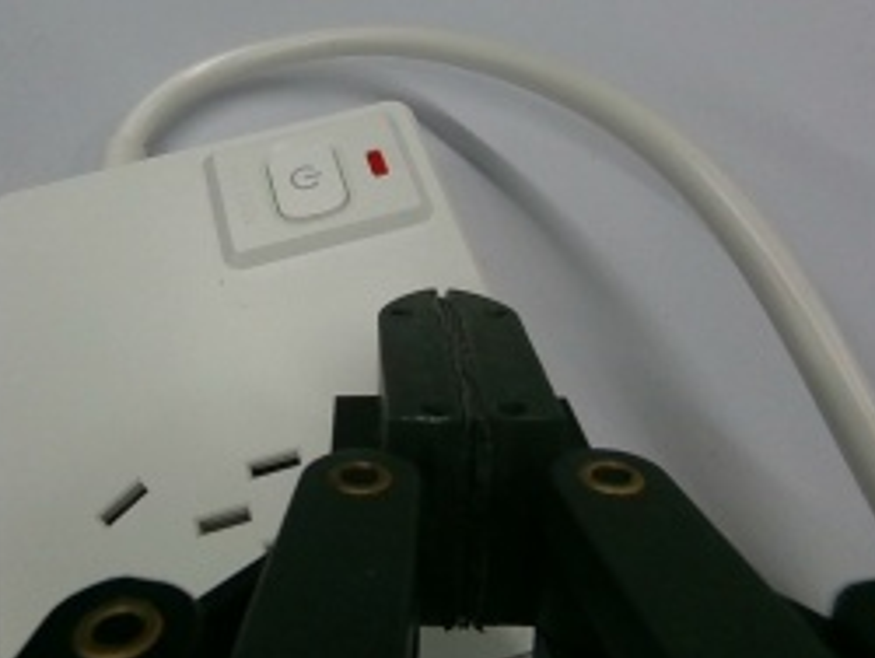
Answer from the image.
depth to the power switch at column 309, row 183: 5.5 inches
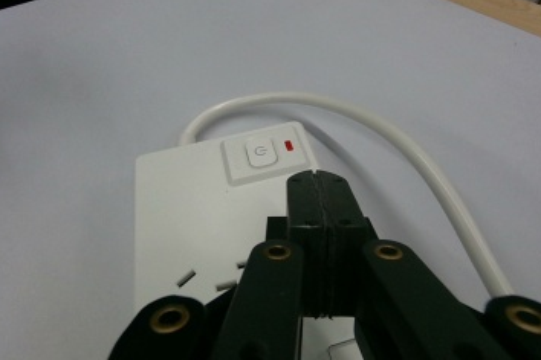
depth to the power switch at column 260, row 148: 6.1 inches
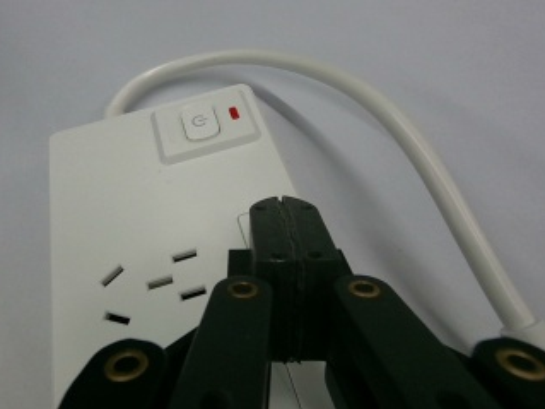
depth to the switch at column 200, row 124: 5.5 inches
